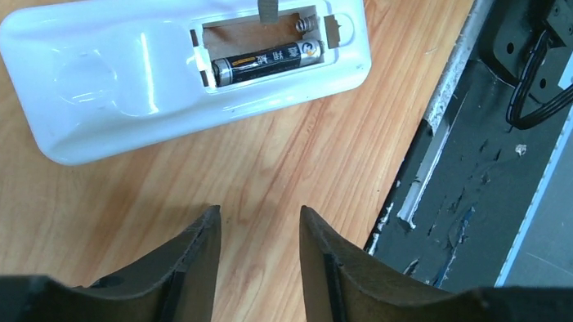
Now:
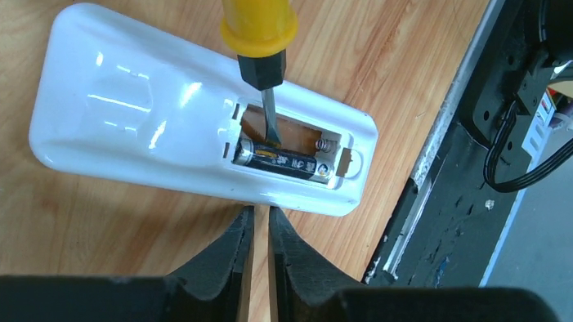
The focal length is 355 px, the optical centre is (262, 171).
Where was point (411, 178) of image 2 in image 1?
[425, 119]
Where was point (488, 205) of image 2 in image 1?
[519, 150]
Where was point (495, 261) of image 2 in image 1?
[533, 215]
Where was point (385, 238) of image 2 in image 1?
[398, 183]
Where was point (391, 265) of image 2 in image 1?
[406, 212]
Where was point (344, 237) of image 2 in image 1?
[350, 180]
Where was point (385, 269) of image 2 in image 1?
[400, 216]
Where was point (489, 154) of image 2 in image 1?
[515, 92]
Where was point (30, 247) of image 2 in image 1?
[28, 173]
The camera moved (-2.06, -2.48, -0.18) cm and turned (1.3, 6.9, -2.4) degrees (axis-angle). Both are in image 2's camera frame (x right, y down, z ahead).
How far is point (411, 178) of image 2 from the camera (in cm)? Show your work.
Match in image 1: (425, 119)
Lens distortion: small
With the camera's turn undone = (425, 119) rotated by (-1.3, -6.9, 2.4) degrees = (377, 135)
Disparity in y = 135 - 178 = -43 px
Pixels from centre = 135 - 171 = -36 px
Depth = (focal length * move down - pixels from centre * move ahead) / disparity = (355 * (-2.48) - (-36) * (-0.18)) / (-43) = (-880.4 - 6.48) / (-43) = -886.88 / (-43) = 20.6 cm
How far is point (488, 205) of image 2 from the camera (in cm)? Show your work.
Match in image 1: (519, 150)
Lens distortion: small
With the camera's turn undone = (519, 150) rotated by (-1.3, -6.9, 2.4) degrees = (459, 168)
Disparity in y = 168 - 205 = -37 px
Pixels from centre = 168 - 171 = -3 px
Depth = (focal length * move down - pixels from centre * move ahead) / disparity = (355 * (-2.48) - (-3) * (-0.18)) / (-37) = (-880.4 - 0.54) / (-37) = -880.94 / (-37) = 23.8 cm
